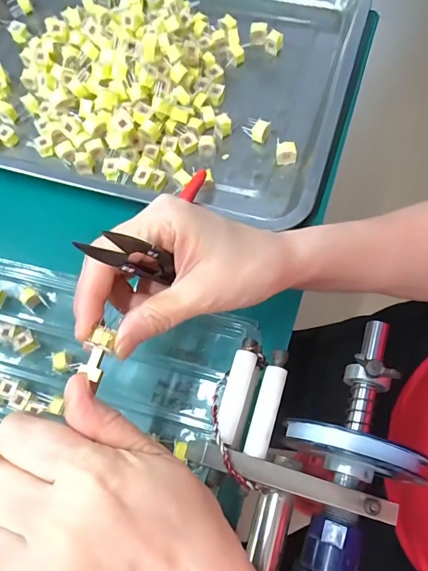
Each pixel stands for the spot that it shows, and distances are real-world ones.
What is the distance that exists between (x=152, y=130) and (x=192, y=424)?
9.95 inches

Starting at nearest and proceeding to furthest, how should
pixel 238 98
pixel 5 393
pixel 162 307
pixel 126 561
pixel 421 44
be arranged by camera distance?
pixel 126 561, pixel 162 307, pixel 5 393, pixel 238 98, pixel 421 44

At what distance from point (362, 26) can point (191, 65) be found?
0.175m

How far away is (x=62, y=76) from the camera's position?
15.56 inches

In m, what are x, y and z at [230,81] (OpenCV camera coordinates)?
(0.015, -0.192, 0.409)

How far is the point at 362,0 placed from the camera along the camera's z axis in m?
0.413

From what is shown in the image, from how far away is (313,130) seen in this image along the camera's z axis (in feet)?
1.245

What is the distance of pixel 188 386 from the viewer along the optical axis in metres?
0.294

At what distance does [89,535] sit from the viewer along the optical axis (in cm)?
13.9

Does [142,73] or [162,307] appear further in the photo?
[142,73]

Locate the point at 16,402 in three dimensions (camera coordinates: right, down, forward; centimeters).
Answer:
(-14.5, 8.7, 28.3)

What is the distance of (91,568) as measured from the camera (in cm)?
13.7

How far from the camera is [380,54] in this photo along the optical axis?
4.810 feet

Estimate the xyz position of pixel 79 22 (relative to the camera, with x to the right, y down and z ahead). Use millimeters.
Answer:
(-133, -254, 427)

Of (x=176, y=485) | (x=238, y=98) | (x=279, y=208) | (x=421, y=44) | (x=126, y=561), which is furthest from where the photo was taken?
(x=421, y=44)

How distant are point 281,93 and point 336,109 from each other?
0.175ft

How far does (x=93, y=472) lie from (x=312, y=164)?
304 mm

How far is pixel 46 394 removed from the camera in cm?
29.4

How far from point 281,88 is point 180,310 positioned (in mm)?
283

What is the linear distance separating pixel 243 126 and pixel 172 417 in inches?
10.60

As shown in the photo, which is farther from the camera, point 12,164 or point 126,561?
point 12,164

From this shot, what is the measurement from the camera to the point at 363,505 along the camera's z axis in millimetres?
209

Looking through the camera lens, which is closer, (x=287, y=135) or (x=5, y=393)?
(x=5, y=393)
